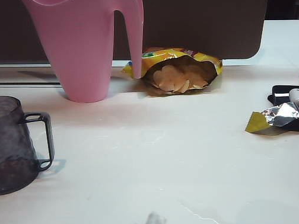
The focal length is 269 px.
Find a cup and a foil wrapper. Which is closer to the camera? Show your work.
Cup: pixel (0, 144), depth ≈ 29.6 cm
Foil wrapper: pixel (270, 118), depth ≈ 41.5 cm
Comparison: 29.6 < 41.5
Closer to the camera: cup
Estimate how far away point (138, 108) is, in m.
0.525
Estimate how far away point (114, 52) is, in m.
0.724
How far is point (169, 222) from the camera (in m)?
0.282
